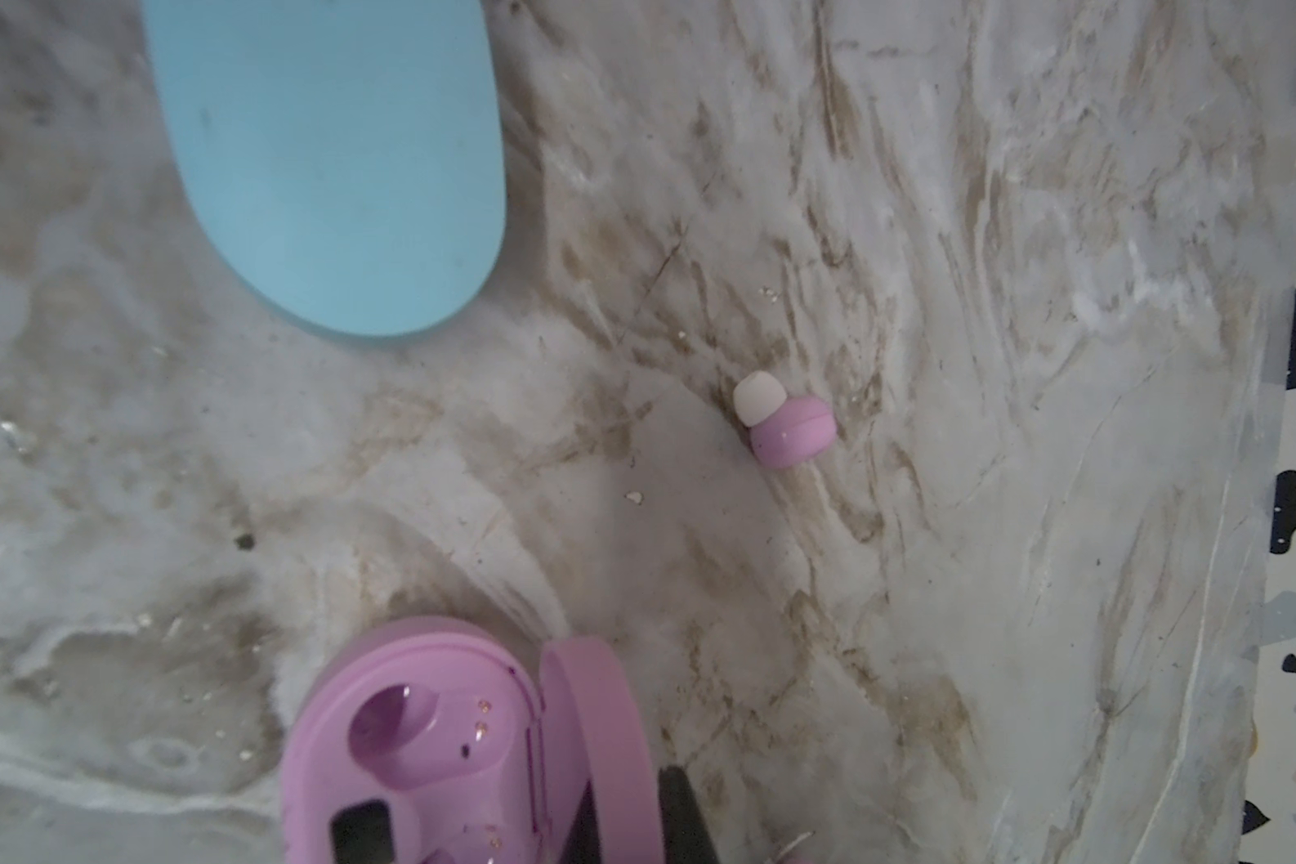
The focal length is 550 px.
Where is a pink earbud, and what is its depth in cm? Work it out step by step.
Pixel: (789, 427)
Endpoints: (767, 372), (804, 461)
Apparent size = √((804 - 767)² + (461 - 372)²) = 96 px
Physical size ≈ 2.2 cm
Distance = focal length × physical size / apparent size = 550 × 2.2 / 96 = 12.6 cm
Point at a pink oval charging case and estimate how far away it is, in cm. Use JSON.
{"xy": [440, 761], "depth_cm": 9.3}
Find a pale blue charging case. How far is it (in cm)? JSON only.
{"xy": [326, 104], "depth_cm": 7.0}
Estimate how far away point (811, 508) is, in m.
0.151
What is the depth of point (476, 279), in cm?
8.2
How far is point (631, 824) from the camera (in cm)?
7.1
